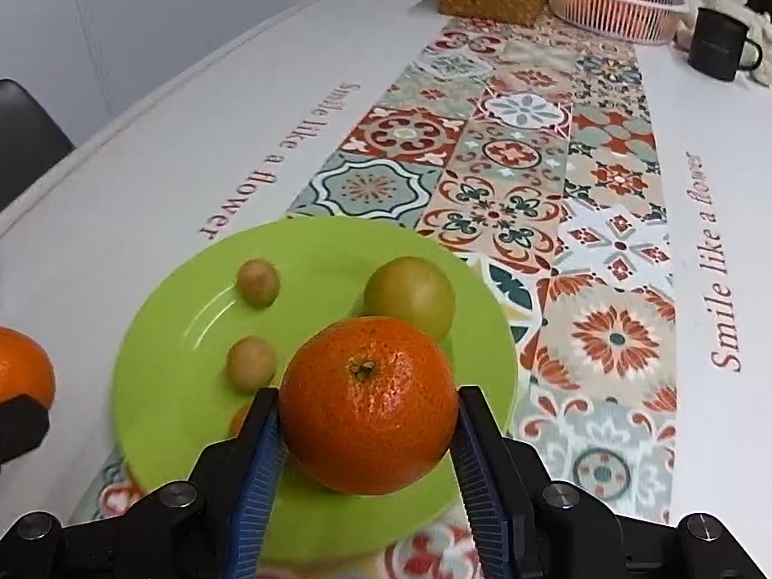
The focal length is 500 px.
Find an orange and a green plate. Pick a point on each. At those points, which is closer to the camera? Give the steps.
Orange: at (367, 393), depth ≈ 9.8 cm
Green plate: at (173, 401), depth ≈ 25.0 cm
Depths: 9.8 < 25.0
Closer: orange
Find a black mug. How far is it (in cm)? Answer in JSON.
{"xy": [720, 41], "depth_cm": 54.1}
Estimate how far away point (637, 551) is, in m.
0.063
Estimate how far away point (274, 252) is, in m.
0.320
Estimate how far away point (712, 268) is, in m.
0.313
